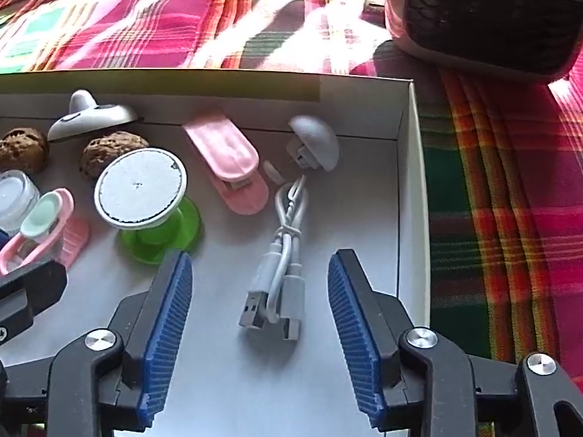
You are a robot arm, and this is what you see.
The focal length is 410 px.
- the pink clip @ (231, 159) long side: 48 mm
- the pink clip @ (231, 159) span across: 19 mm
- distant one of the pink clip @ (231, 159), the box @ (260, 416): the pink clip
